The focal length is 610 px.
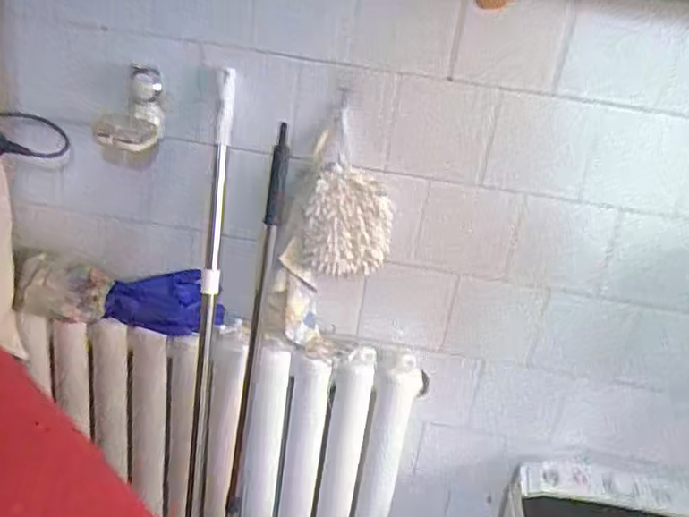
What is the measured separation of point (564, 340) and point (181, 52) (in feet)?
2.47

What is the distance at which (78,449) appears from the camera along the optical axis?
24.9cm

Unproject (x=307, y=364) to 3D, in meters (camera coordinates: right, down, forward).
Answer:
(-0.059, 0.168, 0.960)

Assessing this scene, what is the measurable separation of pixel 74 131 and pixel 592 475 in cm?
101.7

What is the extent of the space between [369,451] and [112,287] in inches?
20.24

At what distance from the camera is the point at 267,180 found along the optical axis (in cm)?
91.6

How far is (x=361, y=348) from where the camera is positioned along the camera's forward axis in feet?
3.21

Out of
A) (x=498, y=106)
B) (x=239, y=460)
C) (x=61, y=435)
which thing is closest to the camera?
(x=61, y=435)

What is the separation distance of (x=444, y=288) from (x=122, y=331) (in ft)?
1.72

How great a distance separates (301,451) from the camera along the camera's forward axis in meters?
1.07

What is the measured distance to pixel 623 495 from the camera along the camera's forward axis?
1.04 m

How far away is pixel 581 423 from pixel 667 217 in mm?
377

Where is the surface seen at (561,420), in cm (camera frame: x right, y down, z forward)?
(37.7, 28.2, 105.6)

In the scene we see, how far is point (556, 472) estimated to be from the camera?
1.06m

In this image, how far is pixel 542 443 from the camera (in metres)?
1.07

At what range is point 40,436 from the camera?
0.803ft

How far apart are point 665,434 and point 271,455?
68.5 cm

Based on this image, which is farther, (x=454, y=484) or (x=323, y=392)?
(x=454, y=484)

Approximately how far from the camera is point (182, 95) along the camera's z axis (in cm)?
86.0

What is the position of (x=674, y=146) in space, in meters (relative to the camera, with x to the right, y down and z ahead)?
(0.482, -0.164, 0.888)

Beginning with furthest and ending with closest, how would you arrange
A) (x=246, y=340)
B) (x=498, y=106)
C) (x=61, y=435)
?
(x=246, y=340), (x=498, y=106), (x=61, y=435)

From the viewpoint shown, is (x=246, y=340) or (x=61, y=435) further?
(x=246, y=340)
